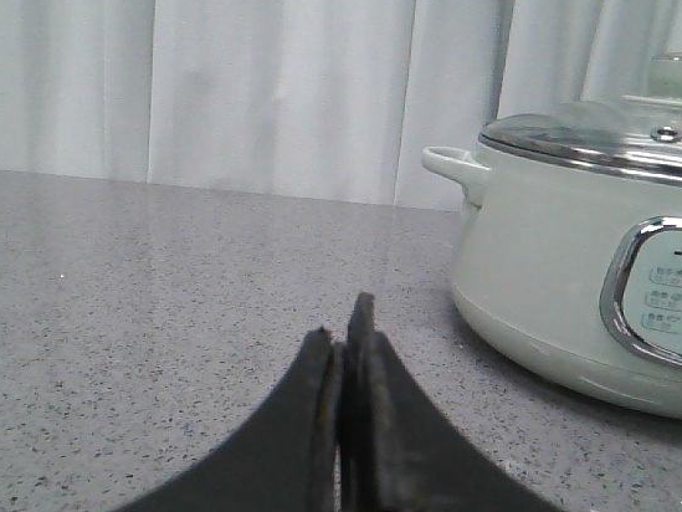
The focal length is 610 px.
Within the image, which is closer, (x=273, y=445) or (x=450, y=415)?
(x=273, y=445)

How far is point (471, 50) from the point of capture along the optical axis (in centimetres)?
72.6

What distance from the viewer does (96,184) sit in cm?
76.0

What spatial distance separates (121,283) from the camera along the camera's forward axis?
18.06 inches

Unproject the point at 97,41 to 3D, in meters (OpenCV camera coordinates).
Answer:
(-0.288, -0.254, 0.726)

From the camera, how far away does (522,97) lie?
0.737 meters

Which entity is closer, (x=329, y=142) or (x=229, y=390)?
(x=229, y=390)

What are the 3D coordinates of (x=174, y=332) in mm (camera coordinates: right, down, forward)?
(-105, 48, 388)

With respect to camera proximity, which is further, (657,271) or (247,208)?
(247,208)

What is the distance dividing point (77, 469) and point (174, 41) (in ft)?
1.908

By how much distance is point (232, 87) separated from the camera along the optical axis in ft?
2.438

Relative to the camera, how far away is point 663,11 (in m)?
0.715

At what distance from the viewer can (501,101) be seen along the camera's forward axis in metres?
0.736

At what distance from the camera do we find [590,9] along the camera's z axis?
2.348 ft

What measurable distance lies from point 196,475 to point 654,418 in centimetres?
33.5

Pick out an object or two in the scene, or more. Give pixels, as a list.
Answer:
- glass lid [632, 133]

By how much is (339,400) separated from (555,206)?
0.240 meters

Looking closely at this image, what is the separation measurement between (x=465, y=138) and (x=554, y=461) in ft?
1.742
